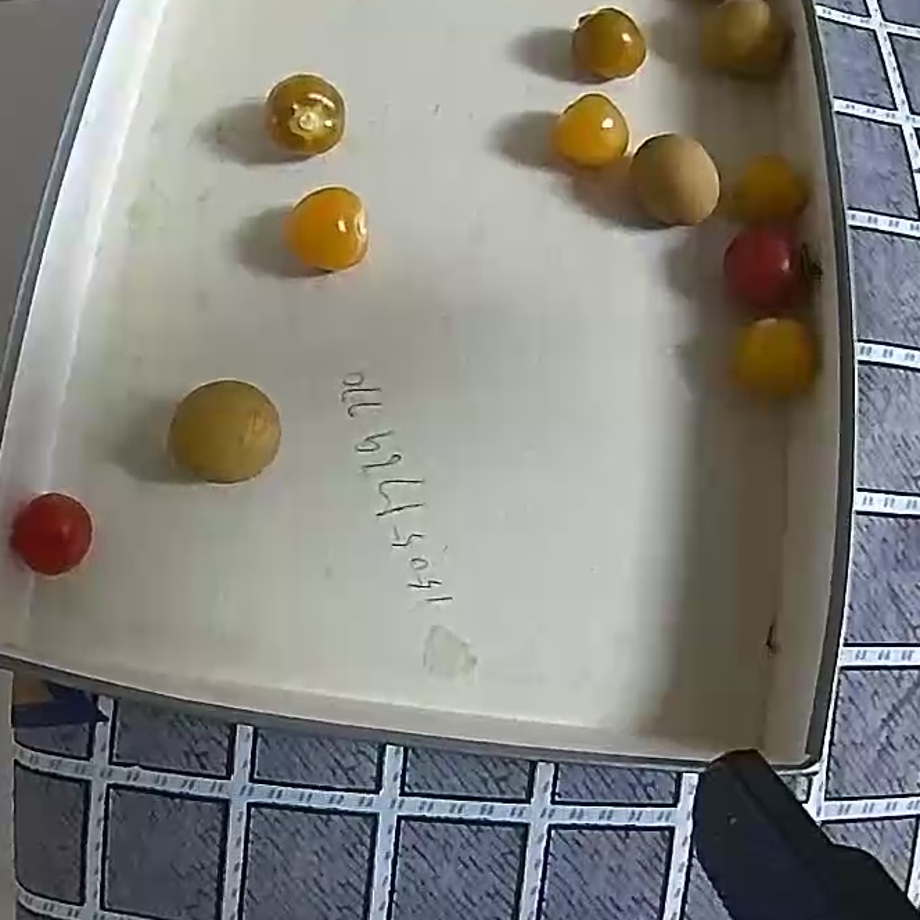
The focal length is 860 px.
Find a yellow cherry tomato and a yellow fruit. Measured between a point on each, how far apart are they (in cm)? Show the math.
Yellow cherry tomato: at (329, 239), depth: about 21.3 cm
Yellow fruit: at (776, 358), depth: about 19.7 cm
Gap in the image plane: about 11.9 cm
Depth gap = 21.3 - 19.7 = 1.6 cm
Total distance = sqrt(gap in the image plane^2 + depth gap^2) = sqrt(11.9^2 + 1.6^2) = 12.0 cm
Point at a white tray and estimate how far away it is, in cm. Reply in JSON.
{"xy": [638, 539], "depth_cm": 21.0}
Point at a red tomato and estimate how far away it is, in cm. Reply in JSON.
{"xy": [759, 258], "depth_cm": 19.9}
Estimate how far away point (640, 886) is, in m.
0.200
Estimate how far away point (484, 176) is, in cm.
22.7
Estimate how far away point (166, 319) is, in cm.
23.2
